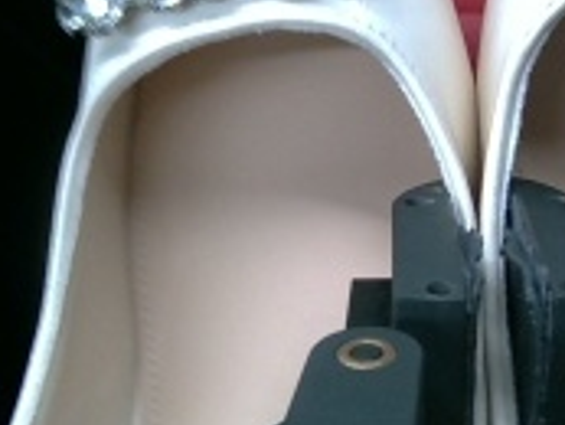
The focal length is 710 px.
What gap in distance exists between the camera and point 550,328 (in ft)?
0.24

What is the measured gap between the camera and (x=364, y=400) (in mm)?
65

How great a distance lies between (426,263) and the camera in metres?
0.09

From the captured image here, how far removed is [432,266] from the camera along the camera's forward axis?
0.08 metres

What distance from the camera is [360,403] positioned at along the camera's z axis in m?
0.06

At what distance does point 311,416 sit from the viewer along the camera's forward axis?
0.06 metres
